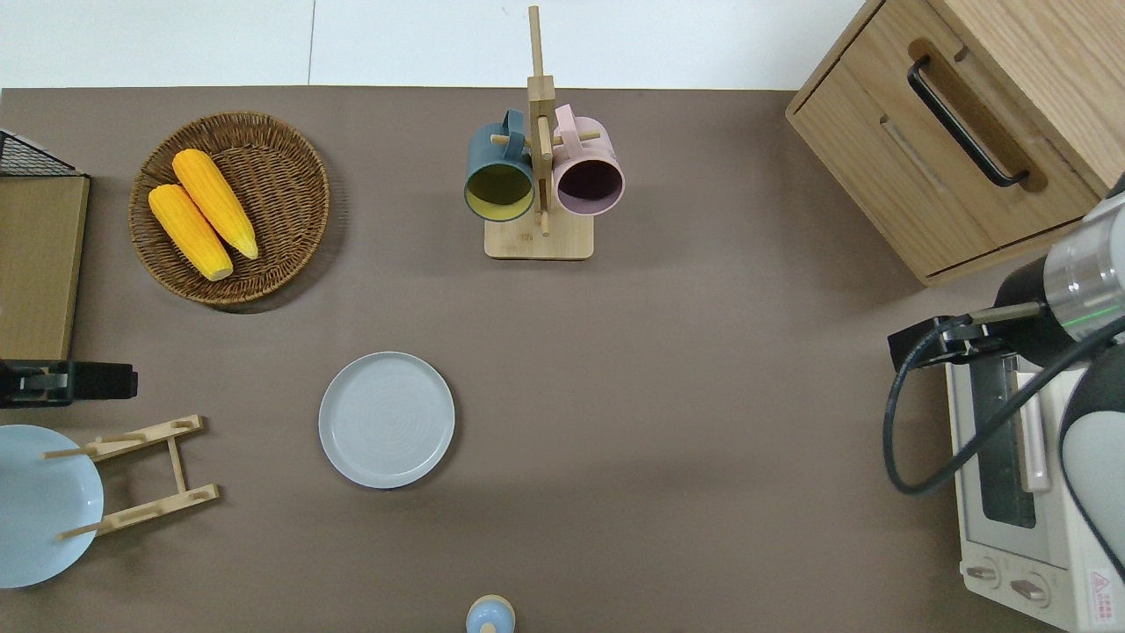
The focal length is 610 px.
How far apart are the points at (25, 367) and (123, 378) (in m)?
0.06
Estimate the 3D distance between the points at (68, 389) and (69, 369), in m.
0.01
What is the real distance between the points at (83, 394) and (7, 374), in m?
0.04
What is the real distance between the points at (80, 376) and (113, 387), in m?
0.04
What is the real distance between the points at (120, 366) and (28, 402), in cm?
5.8
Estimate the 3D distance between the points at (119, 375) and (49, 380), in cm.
4.9
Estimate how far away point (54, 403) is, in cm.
44.5
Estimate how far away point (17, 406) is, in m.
0.43
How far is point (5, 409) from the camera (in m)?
0.42
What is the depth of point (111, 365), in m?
0.45
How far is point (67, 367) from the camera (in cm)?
42.0
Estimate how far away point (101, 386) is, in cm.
44.4
